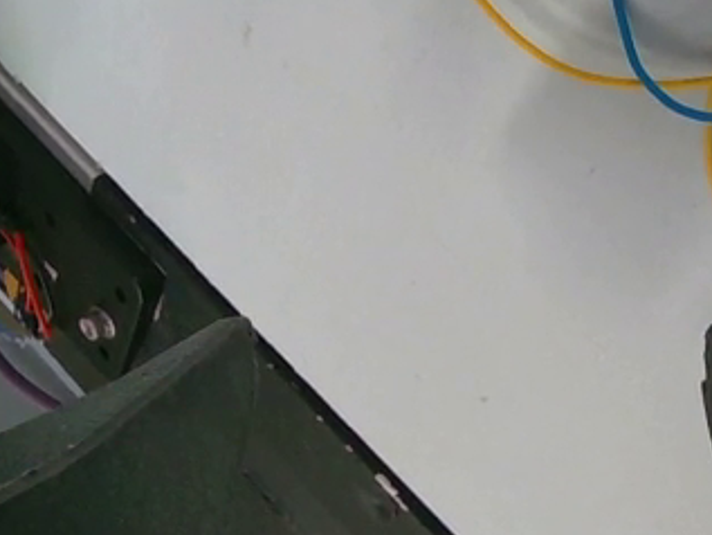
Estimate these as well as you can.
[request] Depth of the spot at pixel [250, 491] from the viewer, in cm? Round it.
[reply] 35
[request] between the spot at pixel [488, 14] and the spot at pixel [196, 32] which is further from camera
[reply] spot at pixel [196, 32]
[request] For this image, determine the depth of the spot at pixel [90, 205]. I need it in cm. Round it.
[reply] 33
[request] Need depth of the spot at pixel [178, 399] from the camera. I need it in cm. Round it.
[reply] 12
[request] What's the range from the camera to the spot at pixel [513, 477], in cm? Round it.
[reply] 25
